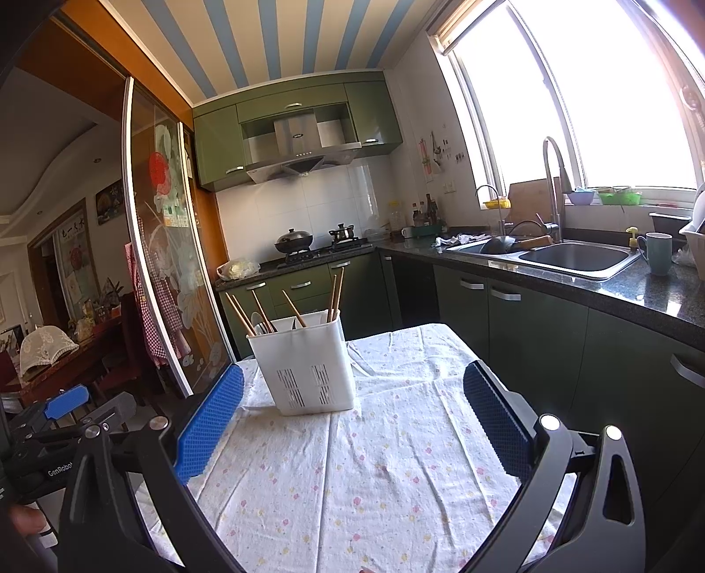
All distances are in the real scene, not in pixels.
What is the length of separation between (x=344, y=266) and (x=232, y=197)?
1.308m

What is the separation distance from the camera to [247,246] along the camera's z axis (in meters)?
2.421

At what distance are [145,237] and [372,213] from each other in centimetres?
201.8

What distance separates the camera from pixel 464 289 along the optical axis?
3.175ft

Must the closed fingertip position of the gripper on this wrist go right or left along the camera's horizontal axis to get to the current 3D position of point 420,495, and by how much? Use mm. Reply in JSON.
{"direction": "right", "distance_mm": 76}

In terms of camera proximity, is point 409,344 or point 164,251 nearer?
point 409,344

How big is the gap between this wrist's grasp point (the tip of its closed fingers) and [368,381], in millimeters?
383

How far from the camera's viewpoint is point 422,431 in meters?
0.332

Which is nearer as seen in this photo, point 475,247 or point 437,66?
point 475,247

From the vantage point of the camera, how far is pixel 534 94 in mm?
856

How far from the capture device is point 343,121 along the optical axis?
2191 millimetres

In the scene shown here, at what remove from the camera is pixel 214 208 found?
2.246 meters

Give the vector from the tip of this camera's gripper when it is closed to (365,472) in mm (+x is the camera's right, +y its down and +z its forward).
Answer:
(17, 189, 155)

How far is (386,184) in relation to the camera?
254.2cm

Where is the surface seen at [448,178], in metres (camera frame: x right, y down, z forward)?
(0.713, -0.821, 1.768)

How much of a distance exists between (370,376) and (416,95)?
2.155m

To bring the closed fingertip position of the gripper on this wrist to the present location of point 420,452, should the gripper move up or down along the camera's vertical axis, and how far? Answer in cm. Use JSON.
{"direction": "down", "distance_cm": 17.0}

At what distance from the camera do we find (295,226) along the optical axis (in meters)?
2.467

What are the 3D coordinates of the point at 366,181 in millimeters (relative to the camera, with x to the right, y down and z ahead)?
(156, -1071, 2502)

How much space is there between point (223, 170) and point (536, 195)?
218.8 centimetres

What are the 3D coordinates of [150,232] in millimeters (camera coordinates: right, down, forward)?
(-1044, -304, 1115)

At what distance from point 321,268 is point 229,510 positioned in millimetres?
1852

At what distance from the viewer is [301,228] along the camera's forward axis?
247.9 cm

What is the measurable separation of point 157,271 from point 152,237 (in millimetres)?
185

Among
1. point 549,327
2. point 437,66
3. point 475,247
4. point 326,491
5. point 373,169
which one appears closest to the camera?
point 326,491

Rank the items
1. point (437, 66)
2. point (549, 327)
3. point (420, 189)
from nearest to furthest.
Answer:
point (549, 327) → point (437, 66) → point (420, 189)

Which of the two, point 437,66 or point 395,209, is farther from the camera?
point 395,209
